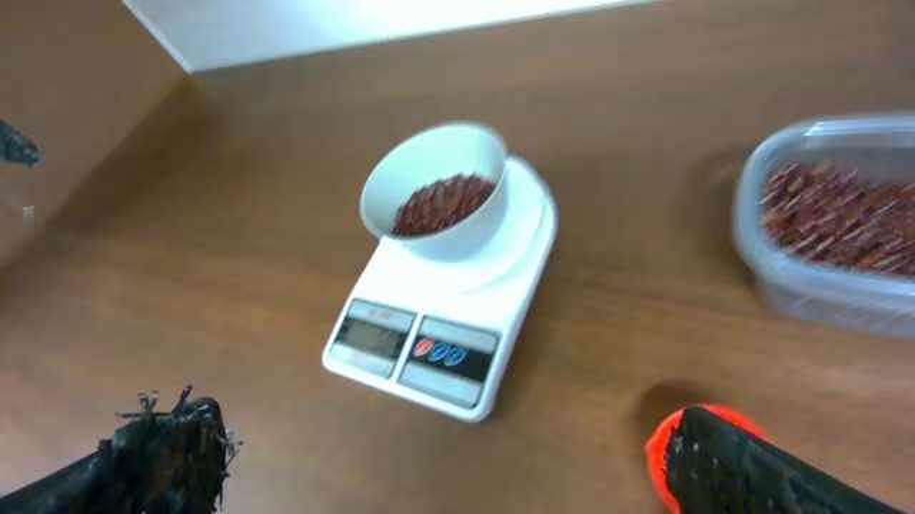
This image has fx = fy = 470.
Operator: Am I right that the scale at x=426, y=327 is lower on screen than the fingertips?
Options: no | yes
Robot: no
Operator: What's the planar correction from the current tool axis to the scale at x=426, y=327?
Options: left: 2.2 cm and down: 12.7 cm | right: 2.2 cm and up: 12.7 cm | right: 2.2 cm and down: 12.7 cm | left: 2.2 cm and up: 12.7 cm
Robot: left: 2.2 cm and down: 12.7 cm
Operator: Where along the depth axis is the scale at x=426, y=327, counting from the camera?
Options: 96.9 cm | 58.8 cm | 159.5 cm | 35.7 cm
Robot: 35.7 cm
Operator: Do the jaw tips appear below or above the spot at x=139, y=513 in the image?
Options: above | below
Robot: above
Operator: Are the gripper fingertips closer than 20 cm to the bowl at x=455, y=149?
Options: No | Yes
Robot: No
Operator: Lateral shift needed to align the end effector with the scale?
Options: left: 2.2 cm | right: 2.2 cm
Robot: left: 2.2 cm
